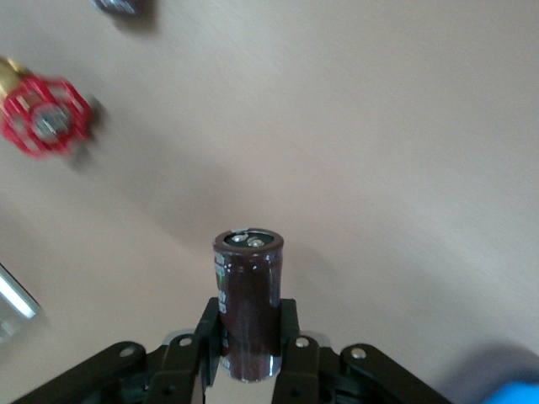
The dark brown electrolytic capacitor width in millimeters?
26mm

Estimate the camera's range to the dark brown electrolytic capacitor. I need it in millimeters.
133mm

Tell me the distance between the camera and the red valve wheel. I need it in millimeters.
186mm

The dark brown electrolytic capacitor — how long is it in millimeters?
67mm

